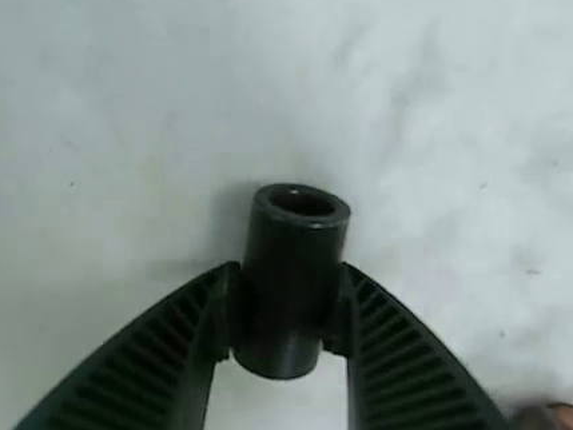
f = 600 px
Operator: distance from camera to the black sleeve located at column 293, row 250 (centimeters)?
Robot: Roughly 12.2 centimeters.
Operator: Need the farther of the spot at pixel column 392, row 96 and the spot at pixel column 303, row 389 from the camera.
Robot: The spot at pixel column 303, row 389.
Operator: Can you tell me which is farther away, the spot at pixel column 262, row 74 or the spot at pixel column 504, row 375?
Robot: The spot at pixel column 504, row 375.
